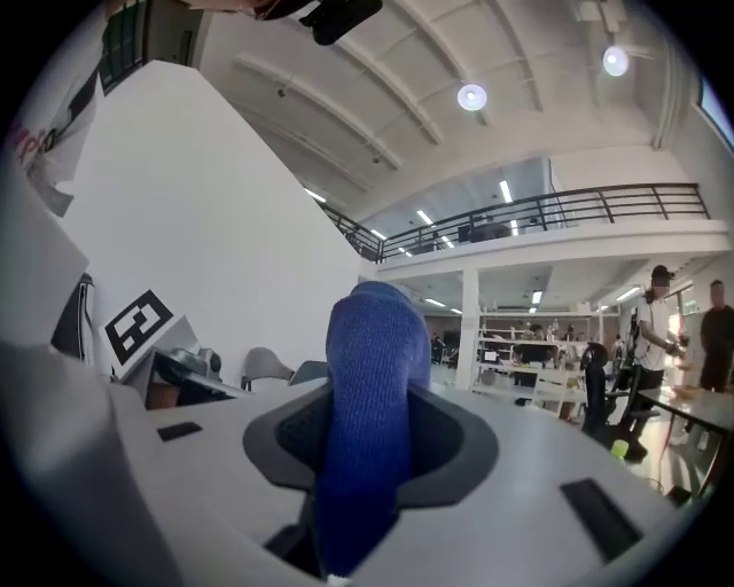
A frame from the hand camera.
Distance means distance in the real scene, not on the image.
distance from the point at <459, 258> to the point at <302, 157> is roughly 19.9 ft
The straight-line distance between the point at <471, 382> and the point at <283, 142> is 26.6 ft.
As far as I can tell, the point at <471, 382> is 8.0 ft from the camera.
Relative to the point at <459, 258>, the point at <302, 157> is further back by 6.3 ft.
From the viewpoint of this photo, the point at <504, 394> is 6.5 ft away.
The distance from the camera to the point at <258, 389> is 4.2 ft.
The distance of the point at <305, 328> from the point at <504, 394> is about 9.6 ft.
